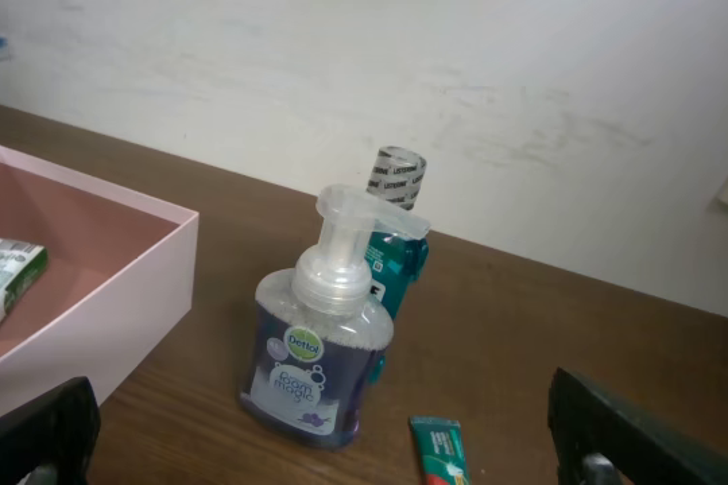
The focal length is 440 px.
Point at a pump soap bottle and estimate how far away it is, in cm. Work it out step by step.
Location: (326, 328)
Edge pixels: (256, 288), (390, 338)
Apparent span = √((390 - 256)² + (338 - 288)²) = 143 px
True span ≈ 8.1 cm
Depth = focal length · true span / apparent span = 440 · 8.1 / 143 = 24.9 cm
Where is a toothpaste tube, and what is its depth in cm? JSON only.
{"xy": [434, 431], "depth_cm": 29.8}
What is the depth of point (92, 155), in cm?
60.5
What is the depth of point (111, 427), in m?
0.263
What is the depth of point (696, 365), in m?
0.462
